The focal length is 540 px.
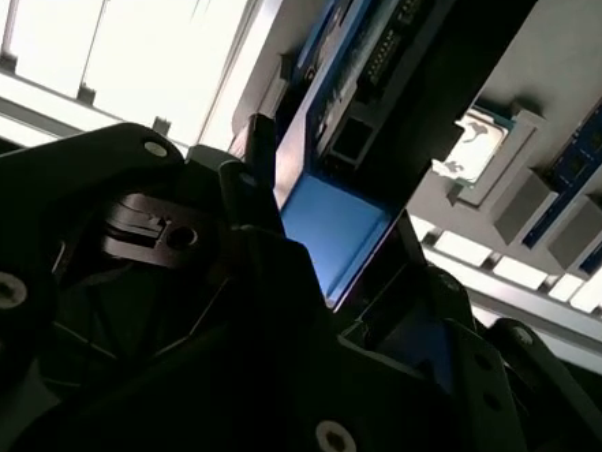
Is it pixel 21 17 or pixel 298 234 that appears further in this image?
pixel 21 17

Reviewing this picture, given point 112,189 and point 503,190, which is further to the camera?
point 503,190

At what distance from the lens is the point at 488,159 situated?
0.262 m

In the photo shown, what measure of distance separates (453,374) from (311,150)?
5.8 cm

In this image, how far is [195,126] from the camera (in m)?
0.272

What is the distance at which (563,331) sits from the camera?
349 millimetres

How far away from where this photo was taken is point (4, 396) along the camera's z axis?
0.064 metres

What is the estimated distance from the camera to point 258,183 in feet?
0.393

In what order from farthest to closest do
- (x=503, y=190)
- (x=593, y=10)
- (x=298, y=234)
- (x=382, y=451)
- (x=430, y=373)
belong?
1. (x=503, y=190)
2. (x=593, y=10)
3. (x=298, y=234)
4. (x=430, y=373)
5. (x=382, y=451)

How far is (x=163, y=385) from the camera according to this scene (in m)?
0.070

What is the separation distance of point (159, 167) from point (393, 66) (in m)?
0.050

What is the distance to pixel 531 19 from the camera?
0.240 meters

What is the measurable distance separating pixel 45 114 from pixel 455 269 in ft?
0.787

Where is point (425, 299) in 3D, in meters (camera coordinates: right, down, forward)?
(0.026, 0.016, 0.116)

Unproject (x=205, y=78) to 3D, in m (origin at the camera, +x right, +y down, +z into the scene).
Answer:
(-0.047, -0.072, 0.260)

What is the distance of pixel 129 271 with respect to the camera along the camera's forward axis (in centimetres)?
10.2

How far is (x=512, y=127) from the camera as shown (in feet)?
0.843

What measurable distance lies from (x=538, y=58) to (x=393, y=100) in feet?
0.571

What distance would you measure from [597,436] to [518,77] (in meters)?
0.195

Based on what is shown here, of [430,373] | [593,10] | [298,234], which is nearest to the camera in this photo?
[430,373]

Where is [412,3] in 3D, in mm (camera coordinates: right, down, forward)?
(21, -43, 103)
